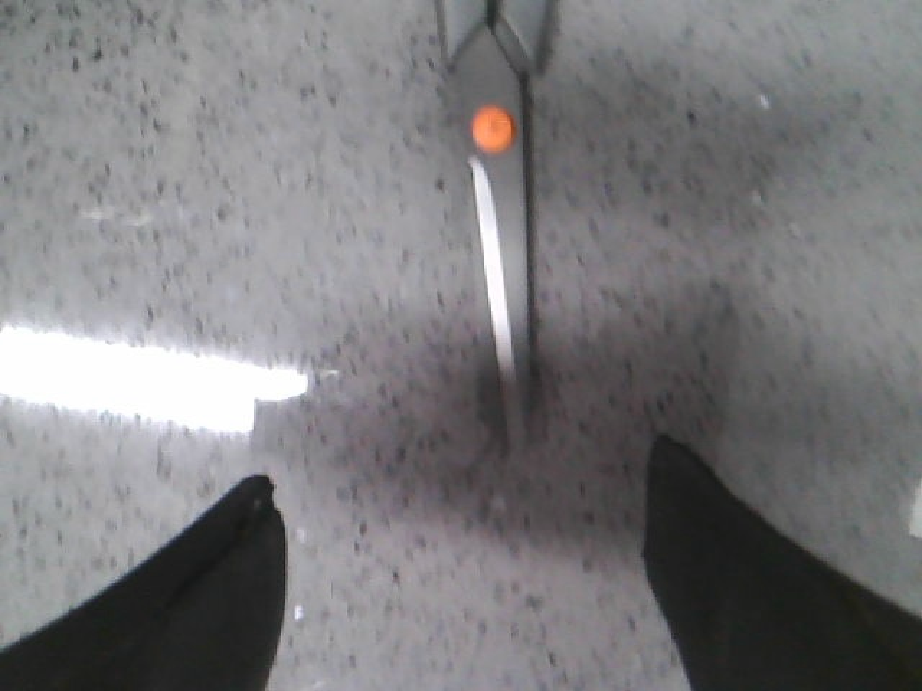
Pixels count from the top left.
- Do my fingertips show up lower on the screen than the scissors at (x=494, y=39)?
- yes
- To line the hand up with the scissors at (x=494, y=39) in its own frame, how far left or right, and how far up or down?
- 0.2 in right, 3.0 in up
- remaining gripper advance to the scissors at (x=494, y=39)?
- 3.6 in
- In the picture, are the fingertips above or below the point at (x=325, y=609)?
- above
